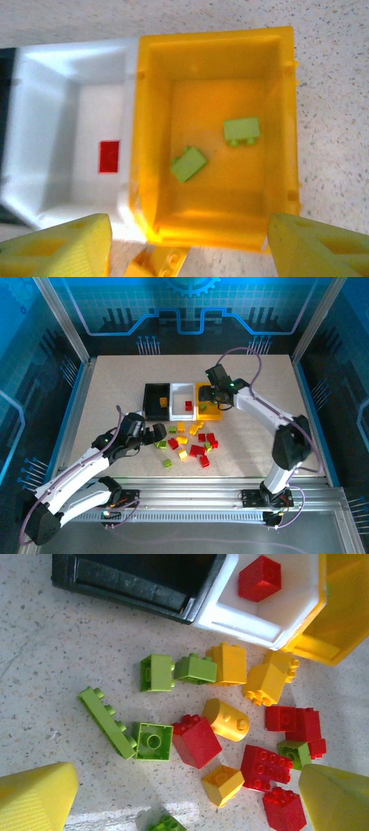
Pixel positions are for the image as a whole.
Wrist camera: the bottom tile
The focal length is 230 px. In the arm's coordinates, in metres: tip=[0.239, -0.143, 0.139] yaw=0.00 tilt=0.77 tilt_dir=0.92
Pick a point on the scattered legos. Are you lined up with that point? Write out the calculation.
Scattered legos: at (197, 741)
Where the gripper would land if lowered straight down: (126, 747)
Gap right in the image ≈ 0.064 m
Gap up in the image ≈ 0.002 m
Image right, in the arm's axes = (cos(yaw), sin(yaw)) = (cos(0.00), sin(0.00)) = (1.000, 0.000)
Image up, in the arm's axes = (-sin(yaw), cos(yaw)) = (0.000, 1.000)
Move = gap right × image right + gap up × image up = 0.064 × (1.000, 0.000) + 0.002 × (0.000, 1.000) = (0.064, 0.002) m
Target = tip + move = (0.239, -0.143) + (0.064, 0.002) = (0.303, -0.141) m
Length of the move = √(0.064² + 0.002²) = 0.064 m
Lined up (within 0.02 m)? 0.064 ≥ 0.02, so no
